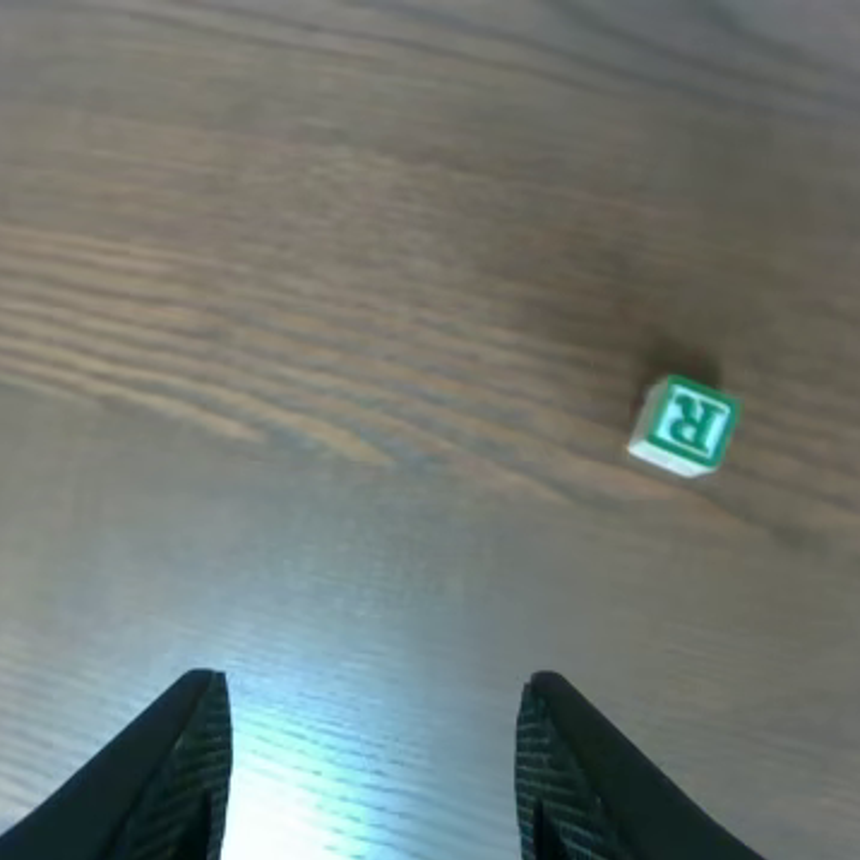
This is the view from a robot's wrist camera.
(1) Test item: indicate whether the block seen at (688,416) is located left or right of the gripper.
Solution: right
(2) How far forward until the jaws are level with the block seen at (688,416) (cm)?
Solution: 20.5
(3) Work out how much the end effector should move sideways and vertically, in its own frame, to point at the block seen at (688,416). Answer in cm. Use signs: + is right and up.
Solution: [12.6, -5.6]
